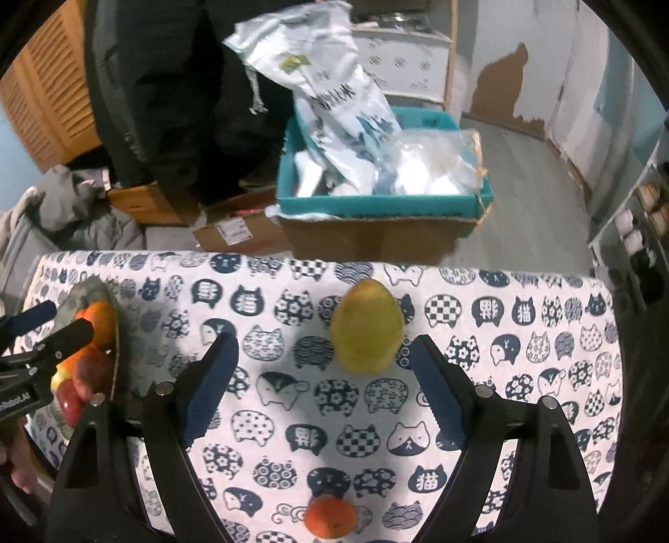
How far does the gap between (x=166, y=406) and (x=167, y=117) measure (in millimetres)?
489

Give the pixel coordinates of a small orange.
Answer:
[330, 518]

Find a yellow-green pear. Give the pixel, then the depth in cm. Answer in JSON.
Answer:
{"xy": [368, 330], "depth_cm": 19.5}

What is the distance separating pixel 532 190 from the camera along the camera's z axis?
0.832m

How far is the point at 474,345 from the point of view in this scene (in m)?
0.227

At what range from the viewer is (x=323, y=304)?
25.6 centimetres

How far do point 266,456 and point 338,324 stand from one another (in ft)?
0.493

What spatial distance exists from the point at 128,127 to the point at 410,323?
0.618 m

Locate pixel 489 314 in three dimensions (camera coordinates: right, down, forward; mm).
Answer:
(175, 47, 229)

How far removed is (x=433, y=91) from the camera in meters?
0.444

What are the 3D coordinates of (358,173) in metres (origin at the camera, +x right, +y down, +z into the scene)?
(0.056, -0.157, 0.400)

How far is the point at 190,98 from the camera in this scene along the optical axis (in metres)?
0.356

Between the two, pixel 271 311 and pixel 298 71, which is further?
pixel 298 71

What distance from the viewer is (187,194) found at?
0.768 metres

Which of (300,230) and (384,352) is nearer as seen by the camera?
(384,352)

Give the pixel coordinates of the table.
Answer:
(544,334)

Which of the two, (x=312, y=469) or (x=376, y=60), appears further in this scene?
(x=376, y=60)

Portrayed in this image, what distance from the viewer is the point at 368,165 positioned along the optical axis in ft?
1.325

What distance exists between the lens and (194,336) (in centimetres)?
24.2

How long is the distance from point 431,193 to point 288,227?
241mm
